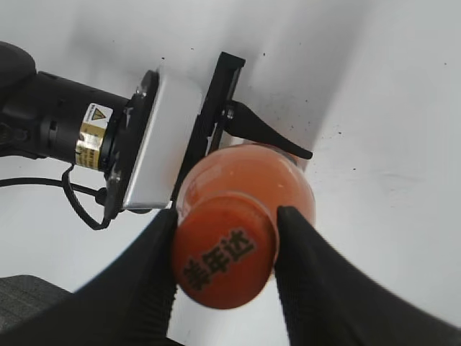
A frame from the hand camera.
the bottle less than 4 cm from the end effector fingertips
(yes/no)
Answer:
yes
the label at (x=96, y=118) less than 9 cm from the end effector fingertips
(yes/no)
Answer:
no
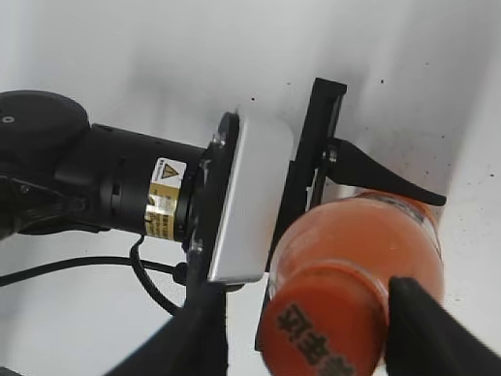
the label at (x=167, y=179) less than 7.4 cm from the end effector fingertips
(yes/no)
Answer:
no
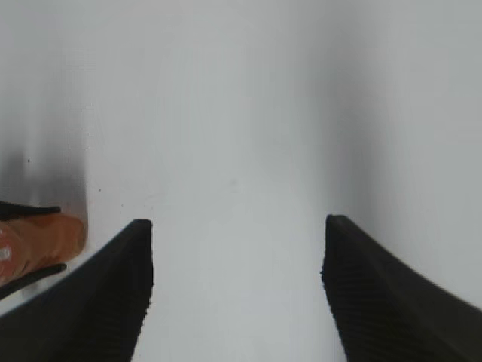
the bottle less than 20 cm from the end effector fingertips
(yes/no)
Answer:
no
